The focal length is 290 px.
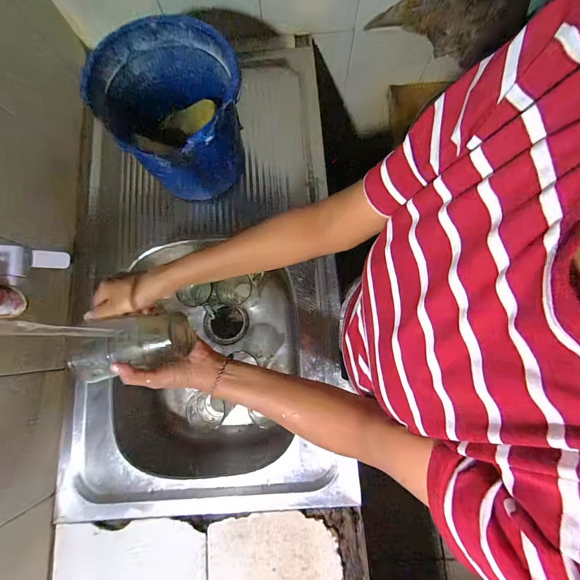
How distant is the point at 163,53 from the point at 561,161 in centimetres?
57.0

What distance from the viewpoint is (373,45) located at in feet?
2.307

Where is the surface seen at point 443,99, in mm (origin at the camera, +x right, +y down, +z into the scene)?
(122, -152, 232)

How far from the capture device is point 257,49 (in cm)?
63.3

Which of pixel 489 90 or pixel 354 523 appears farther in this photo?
pixel 354 523

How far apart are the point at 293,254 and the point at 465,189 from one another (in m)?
0.199

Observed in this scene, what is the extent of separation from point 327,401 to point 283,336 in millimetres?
365

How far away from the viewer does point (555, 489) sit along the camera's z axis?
0.492ft

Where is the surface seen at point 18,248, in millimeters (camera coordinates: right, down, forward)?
(-353, -54, 377)

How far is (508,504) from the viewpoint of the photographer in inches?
6.73

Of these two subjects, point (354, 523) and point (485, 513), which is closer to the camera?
point (485, 513)

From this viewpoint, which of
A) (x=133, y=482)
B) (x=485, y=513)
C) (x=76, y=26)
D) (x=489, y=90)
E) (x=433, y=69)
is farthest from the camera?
(x=433, y=69)

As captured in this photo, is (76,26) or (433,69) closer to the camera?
(76,26)

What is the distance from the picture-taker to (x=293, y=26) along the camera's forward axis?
2.125 feet

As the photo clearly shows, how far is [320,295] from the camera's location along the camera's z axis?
1.775 ft

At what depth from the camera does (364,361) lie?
341 millimetres

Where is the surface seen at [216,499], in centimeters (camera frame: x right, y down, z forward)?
(-12.2, 34.7, 48.0)

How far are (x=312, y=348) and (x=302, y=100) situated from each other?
0.608 m

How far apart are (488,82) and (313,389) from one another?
322 millimetres

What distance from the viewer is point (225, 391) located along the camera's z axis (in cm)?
36.2

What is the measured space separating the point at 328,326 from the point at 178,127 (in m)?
0.452

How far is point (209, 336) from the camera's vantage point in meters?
0.701

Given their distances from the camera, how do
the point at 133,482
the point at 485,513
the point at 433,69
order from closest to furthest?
the point at 485,513
the point at 133,482
the point at 433,69
